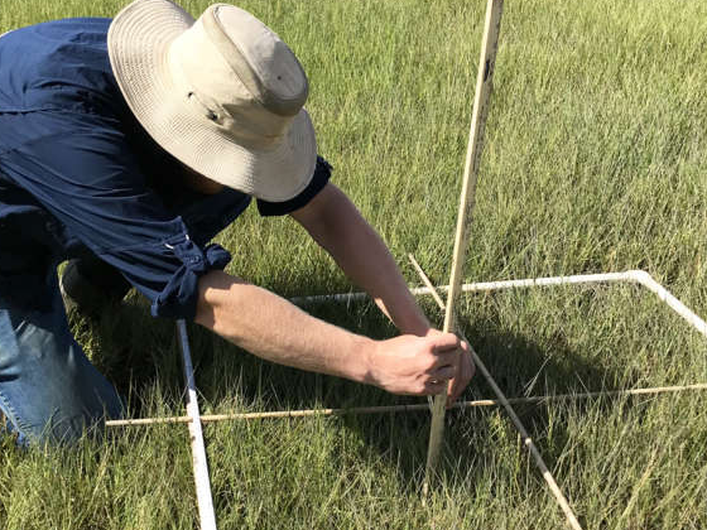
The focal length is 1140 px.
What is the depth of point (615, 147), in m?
3.361
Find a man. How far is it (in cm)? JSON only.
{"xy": [123, 212], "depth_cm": 172.8}
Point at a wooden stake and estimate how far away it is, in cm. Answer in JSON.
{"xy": [469, 197], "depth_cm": 169.3}
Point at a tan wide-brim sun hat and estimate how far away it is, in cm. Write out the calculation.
Location: (217, 94)
Endpoints: (121, 10), (311, 177)
Apparent size = sqrt((311 - 121)^2 + (177 - 10)^2) = 253 px
Actual size ≈ 38.5 cm
Distance from the camera = focal length * actual size / apparent size = 1140 * 38.5 / 253 = 173.5 cm
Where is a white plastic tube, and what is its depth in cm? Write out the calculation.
Location: (482, 287)
Endpoints: (291, 299), (634, 276)
Apparent size = sqrt((634 - 291)^2 + (299 - 276)^2) = 344 px
Actual size ≈ 78.2 cm
Distance from the camera = focal length * actual size / apparent size = 1140 * 78.2 / 344 = 259.2 cm
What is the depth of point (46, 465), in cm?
198.0
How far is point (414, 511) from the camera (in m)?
1.988
